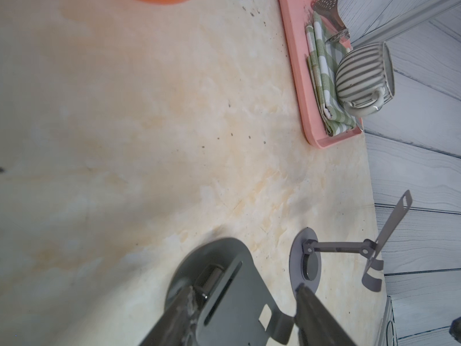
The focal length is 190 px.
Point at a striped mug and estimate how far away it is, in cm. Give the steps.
Location: (365, 88)
Endpoints: (357, 48), (372, 113)
Size in the image = √((372 - 357)² + (113 - 48)²) = 67 px
True size ≈ 10.6 cm
Distance = focal length × true size / size in the image = 190 × 10.6 / 67 = 30.1 cm
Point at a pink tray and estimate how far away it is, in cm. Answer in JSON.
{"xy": [296, 27], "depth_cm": 26.5}
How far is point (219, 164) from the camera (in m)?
0.154
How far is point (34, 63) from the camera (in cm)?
8.3
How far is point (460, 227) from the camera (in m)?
0.494
